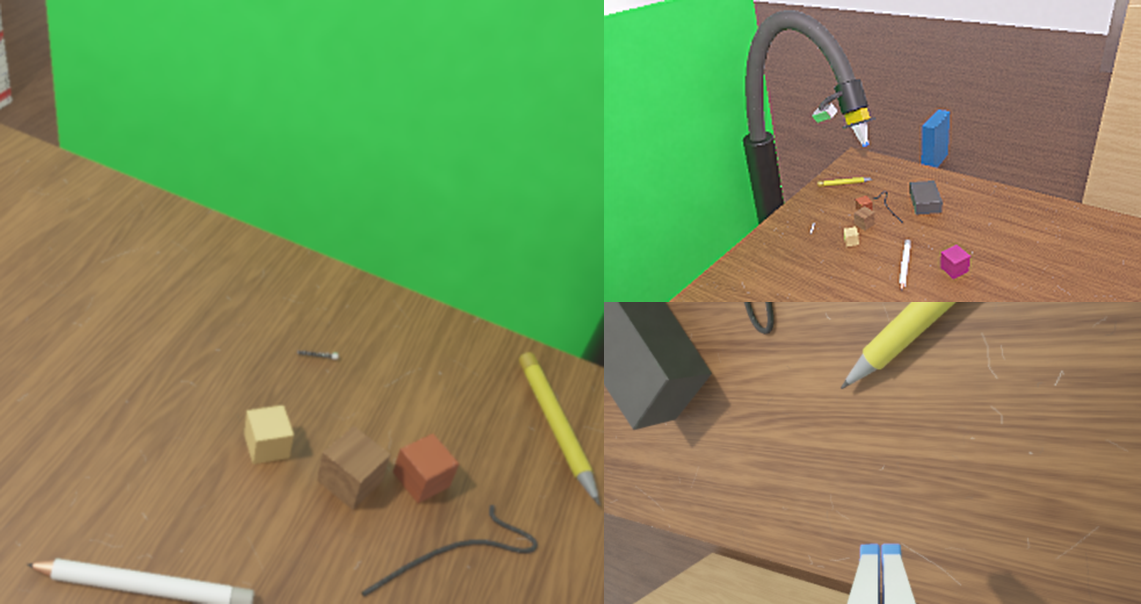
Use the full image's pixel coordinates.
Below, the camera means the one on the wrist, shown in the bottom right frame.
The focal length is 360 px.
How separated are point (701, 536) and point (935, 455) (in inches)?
8.79

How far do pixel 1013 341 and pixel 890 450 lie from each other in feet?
0.265

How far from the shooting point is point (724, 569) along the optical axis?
1477 millimetres

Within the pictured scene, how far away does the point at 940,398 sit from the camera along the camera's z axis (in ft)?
0.562

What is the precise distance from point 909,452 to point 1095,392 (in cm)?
8.8

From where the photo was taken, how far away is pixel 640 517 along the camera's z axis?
34.4 centimetres

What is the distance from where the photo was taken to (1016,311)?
0.474 ft

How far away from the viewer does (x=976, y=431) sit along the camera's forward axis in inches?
6.63

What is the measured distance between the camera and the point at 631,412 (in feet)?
0.792

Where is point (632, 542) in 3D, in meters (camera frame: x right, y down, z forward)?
(-1.254, 0.466, 1.936)

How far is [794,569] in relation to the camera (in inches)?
54.41

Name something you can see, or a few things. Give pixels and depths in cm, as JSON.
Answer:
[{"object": "box", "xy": [636, 343], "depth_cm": 21.7}]

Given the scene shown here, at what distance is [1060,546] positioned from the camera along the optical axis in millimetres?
167

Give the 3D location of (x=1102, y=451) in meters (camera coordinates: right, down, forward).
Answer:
(0.095, -0.001, 0.146)
